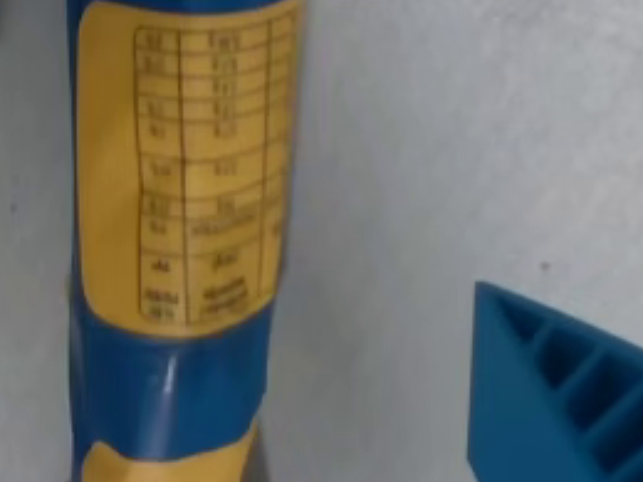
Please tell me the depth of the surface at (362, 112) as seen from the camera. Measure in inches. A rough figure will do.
10 in.
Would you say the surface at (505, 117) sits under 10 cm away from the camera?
No.
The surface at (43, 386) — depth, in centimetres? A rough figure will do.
26 cm.
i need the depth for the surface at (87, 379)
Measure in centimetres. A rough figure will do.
23 cm.
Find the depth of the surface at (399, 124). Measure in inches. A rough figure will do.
10 in.
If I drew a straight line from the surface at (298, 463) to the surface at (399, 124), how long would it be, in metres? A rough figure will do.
0.07 m.
